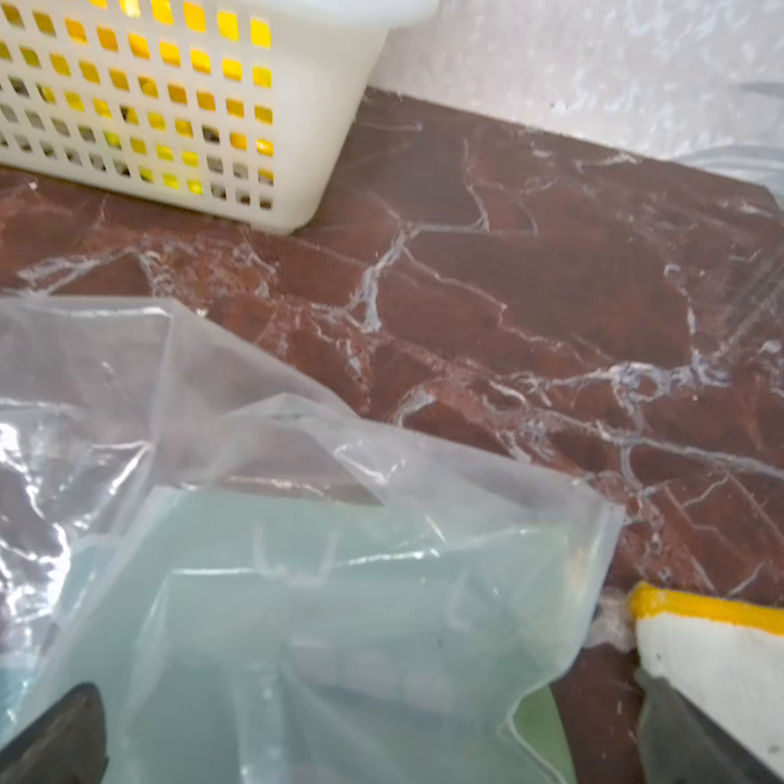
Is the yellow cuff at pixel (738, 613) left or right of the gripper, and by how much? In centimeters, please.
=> My estimate is 11.7 centimeters right.
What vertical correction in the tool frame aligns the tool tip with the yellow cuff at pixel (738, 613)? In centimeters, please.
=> You'd move 4.4 centimeters down.
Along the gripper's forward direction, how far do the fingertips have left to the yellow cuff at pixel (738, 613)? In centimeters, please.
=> About 6.2 centimeters along the axis.
